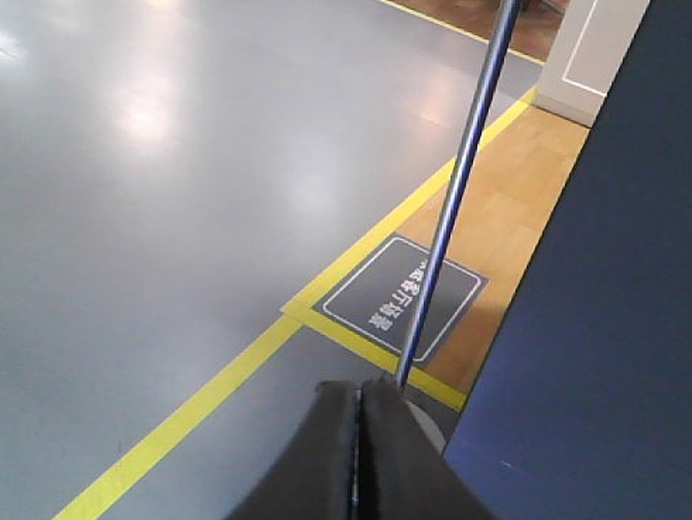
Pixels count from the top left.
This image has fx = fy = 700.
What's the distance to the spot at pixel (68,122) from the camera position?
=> Depth: 211.1 centimeters.
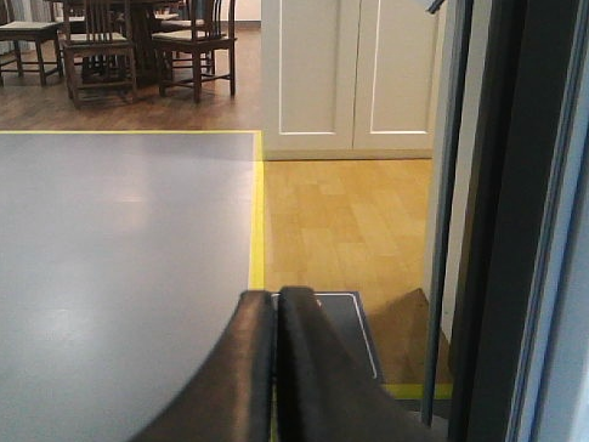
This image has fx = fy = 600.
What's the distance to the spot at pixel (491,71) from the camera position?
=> Depth: 48.8 centimeters.
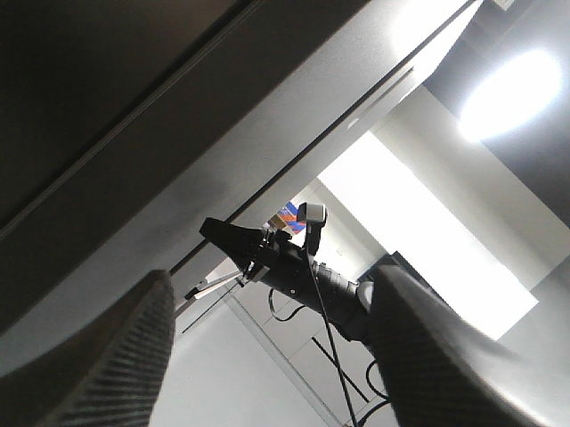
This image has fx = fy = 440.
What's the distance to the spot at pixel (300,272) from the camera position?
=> Depth: 53.0 centimeters.
